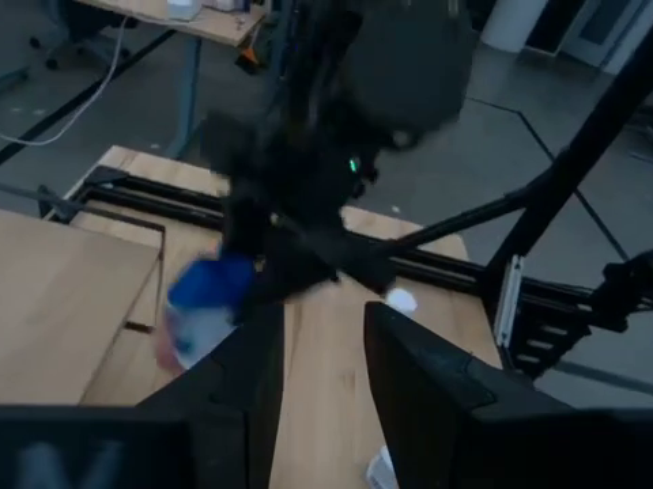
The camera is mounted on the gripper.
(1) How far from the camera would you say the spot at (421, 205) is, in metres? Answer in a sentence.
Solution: Measured from the camera, the spot at (421, 205) is 2.834m away.
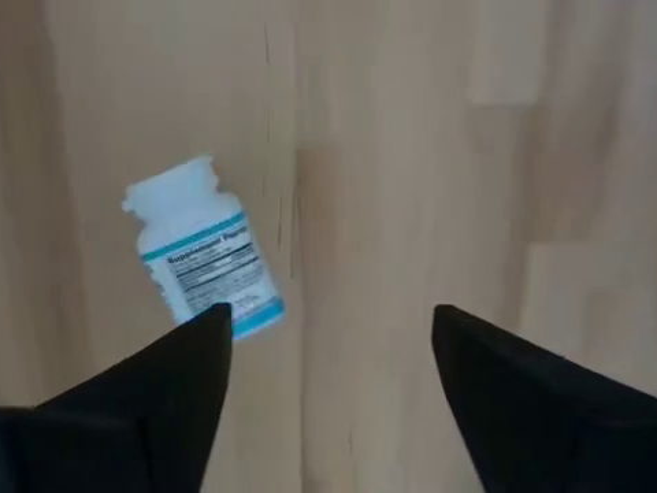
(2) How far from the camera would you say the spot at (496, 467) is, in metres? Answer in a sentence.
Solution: Measured from the camera, the spot at (496, 467) is 0.083m away.
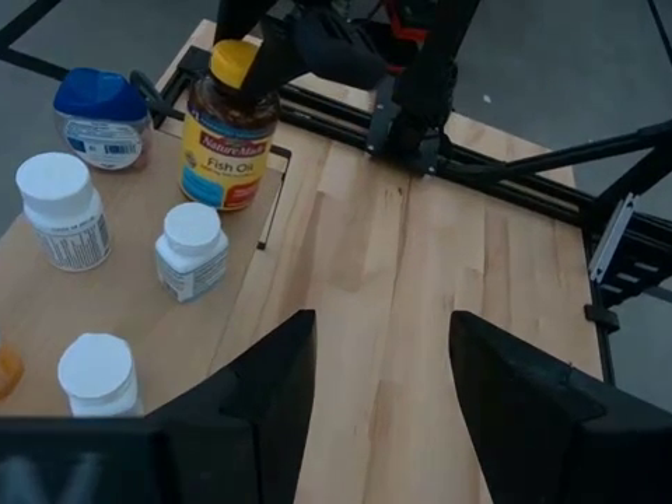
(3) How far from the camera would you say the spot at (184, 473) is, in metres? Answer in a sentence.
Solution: Measured from the camera, the spot at (184, 473) is 0.038m away.
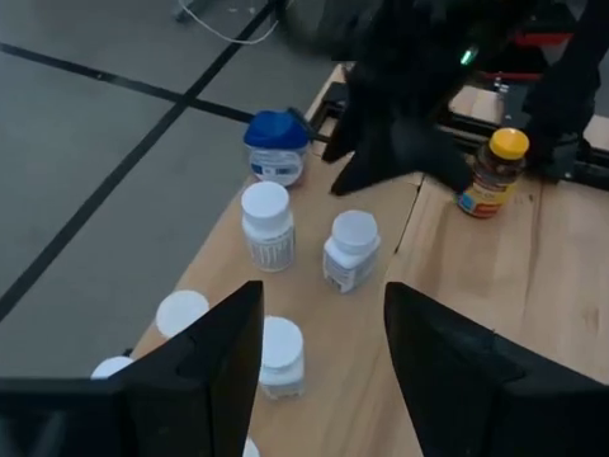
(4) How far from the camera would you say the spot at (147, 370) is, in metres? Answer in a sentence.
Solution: Measured from the camera, the spot at (147, 370) is 0.061m away.
